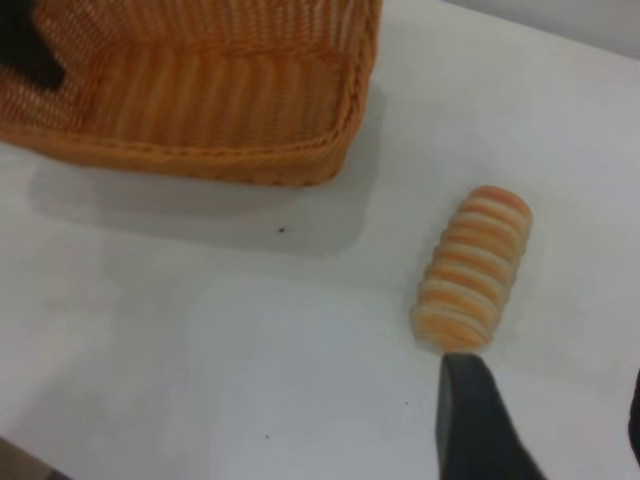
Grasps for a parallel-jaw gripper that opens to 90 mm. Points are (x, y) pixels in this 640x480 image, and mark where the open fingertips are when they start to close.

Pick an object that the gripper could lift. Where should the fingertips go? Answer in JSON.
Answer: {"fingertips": [[420, 252], [524, 292]]}

